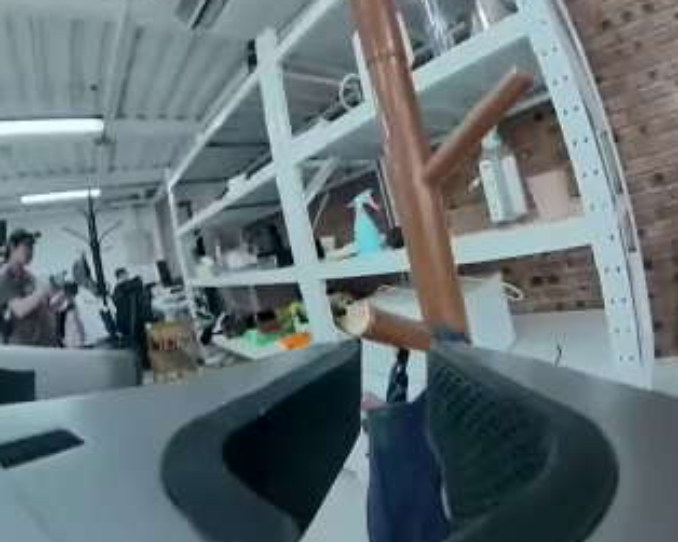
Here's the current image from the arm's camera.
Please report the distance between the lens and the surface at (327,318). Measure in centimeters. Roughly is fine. Approx. 121 centimeters.
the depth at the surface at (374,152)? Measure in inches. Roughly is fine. Approx. 52 inches.
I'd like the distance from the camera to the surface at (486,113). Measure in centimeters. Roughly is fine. Approx. 17 centimeters.
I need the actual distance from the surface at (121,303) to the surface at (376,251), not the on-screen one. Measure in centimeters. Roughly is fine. Approx. 309 centimeters.
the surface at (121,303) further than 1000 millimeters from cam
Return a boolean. True
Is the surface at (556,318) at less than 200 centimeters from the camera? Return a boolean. True
